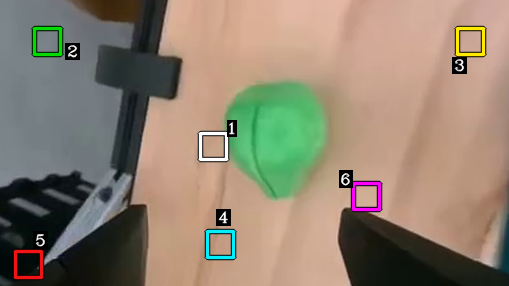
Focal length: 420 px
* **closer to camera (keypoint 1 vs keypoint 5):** Keypoint 1
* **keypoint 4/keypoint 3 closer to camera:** Keypoint 3
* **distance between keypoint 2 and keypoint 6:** 112.1 centimeters
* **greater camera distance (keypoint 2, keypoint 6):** Keypoint 2
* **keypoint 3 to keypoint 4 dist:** 16.6 centimeters
